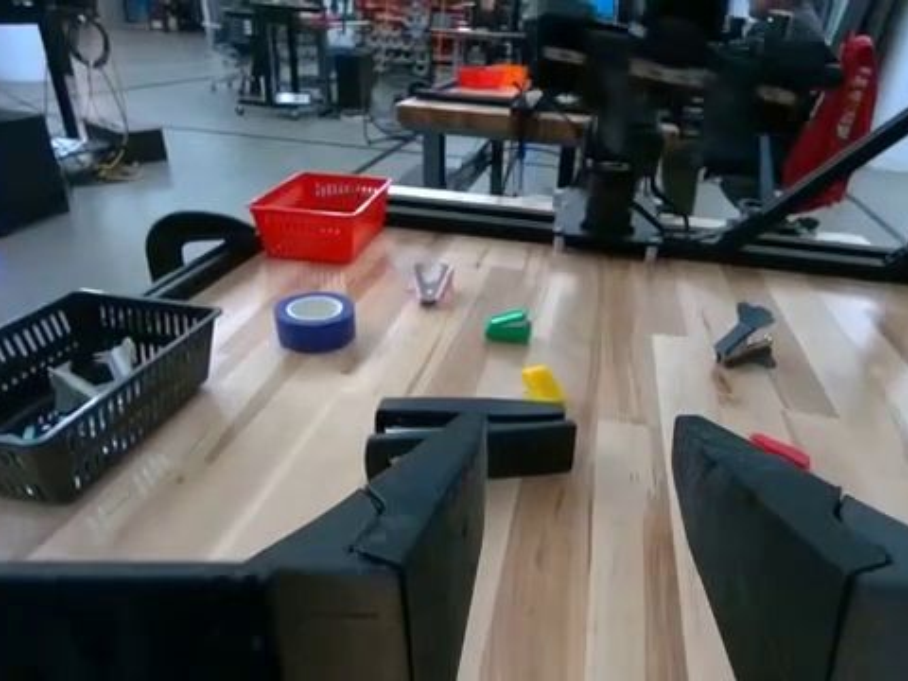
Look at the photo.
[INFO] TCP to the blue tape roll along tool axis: 37 centimetres
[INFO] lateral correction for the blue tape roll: Left
